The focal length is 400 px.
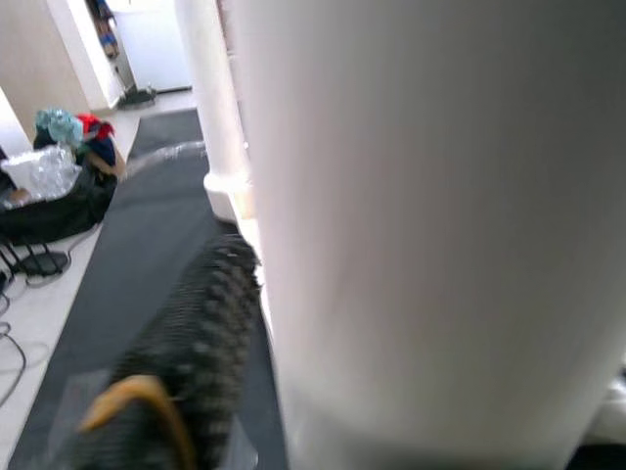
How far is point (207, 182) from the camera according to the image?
330 millimetres

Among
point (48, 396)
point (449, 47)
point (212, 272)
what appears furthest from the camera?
point (48, 396)

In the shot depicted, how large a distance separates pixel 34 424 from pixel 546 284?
0.252 metres

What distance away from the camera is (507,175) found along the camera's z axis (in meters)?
0.055

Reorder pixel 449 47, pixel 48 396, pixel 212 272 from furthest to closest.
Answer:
1. pixel 48 396
2. pixel 212 272
3. pixel 449 47

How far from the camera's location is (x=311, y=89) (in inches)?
2.43

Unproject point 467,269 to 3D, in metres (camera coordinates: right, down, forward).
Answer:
(0.025, 0.006, 0.062)

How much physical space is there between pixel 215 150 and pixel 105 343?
0.525 feet

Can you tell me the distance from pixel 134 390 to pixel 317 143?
51mm

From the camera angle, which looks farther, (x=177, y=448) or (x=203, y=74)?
(x=203, y=74)

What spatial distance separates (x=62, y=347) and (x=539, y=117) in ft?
0.952

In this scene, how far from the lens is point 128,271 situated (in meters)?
0.309

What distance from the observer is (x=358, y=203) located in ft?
0.210

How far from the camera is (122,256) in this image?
32.7 cm

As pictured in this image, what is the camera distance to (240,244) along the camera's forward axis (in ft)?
0.317

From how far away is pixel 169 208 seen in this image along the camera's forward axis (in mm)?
386

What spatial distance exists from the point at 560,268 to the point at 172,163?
47.4 centimetres

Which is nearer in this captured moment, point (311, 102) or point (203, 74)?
point (311, 102)

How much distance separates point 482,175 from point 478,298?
0.021 meters

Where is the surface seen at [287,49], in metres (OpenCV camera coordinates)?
(-0.004, -0.029, 0.062)

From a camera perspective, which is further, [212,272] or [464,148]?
[212,272]

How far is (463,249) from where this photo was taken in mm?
61

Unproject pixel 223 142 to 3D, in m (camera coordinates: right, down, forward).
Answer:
(-0.070, -0.070, 0.311)
